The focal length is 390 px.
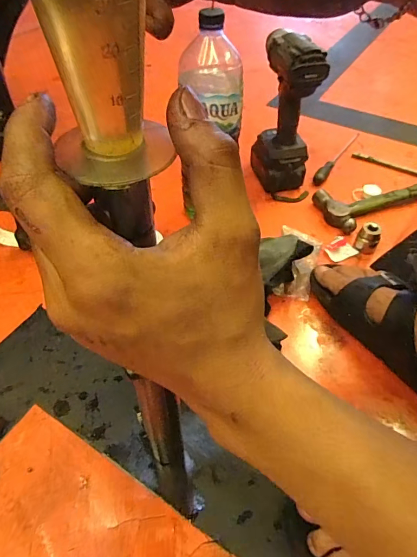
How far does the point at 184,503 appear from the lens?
406mm

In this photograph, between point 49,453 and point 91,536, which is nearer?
point 91,536

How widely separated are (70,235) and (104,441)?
1.239 ft

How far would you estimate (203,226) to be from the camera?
0.147m

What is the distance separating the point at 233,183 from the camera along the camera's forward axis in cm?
14.5

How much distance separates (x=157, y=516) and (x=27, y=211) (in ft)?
1.234

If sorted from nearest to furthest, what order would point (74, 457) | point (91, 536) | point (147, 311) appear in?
1. point (147, 311)
2. point (91, 536)
3. point (74, 457)

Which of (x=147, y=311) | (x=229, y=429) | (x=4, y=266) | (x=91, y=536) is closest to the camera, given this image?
(x=147, y=311)

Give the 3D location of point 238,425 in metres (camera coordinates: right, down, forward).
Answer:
(0.013, 0.061, 0.167)

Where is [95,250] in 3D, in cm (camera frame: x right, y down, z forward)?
(-3.9, -1.0, 13.1)

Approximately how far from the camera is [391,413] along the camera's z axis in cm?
47.4

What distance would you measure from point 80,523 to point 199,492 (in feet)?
0.395

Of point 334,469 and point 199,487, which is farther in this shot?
point 199,487

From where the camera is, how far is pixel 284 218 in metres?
0.686

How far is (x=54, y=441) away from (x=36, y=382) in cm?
7.9

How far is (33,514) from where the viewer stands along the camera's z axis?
0.401m

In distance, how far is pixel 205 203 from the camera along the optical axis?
0.478 feet

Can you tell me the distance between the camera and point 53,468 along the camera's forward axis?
427mm

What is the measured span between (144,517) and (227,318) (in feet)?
1.101

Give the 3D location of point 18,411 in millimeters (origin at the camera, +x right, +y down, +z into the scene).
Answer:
(-225, 156, 463)

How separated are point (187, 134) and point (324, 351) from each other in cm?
43.5

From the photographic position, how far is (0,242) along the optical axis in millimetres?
640
